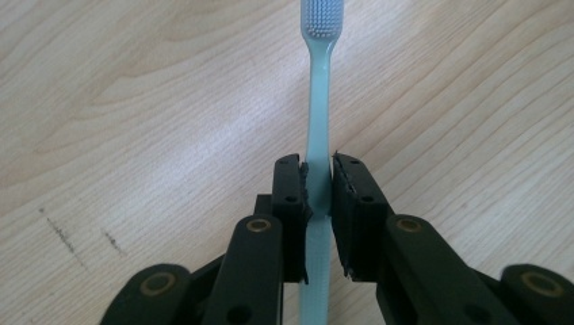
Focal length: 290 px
Q1. Please report the distance between the lens and the pale blue-green toothbrush seen at <318, 81>. Give it in millimetres.
A1. 103 mm.

Q2. distance from camera to the point at <195, 37> (millimetres)?
A2. About 154 mm.

Q3. how far the point at <57, 134> from the pale blue-green toothbrush seen at <318, 81>
Give it in millimetres.
A3. Around 147 mm.

Q4. How far does the point at <465, 243> lie from the point of view of this shot (millimetres)?
A4. Looks like 157 mm.

